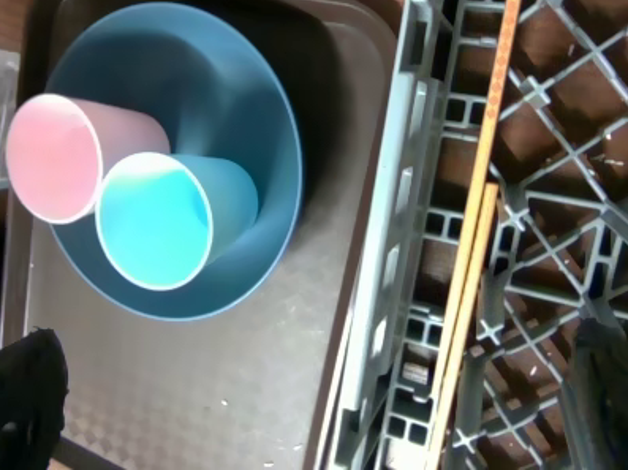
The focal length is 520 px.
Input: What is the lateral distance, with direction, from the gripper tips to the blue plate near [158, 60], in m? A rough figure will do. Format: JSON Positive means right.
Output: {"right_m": -0.10}
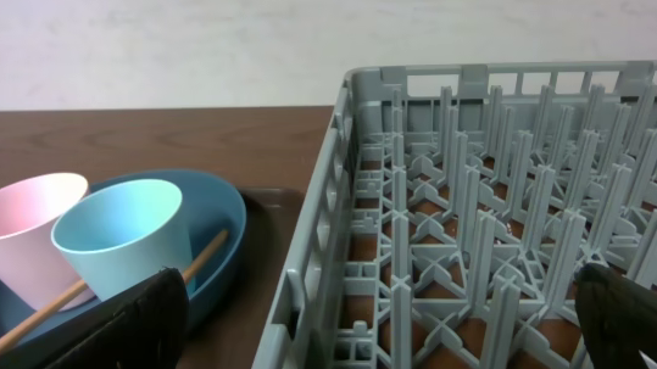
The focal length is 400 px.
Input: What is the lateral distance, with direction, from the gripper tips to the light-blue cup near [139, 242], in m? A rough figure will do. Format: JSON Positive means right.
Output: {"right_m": -0.14}
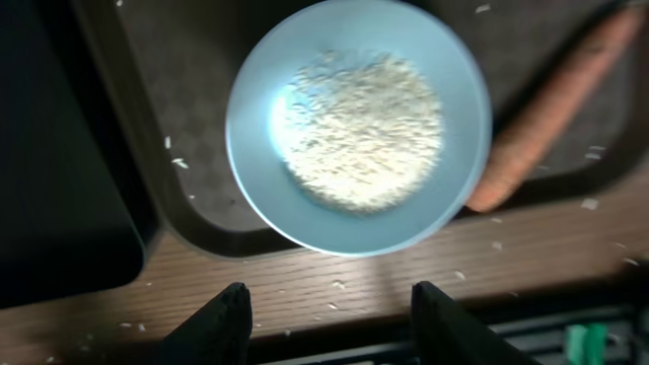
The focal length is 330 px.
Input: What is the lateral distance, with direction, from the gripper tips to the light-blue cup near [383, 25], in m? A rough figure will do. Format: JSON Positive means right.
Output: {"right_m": 0.03}
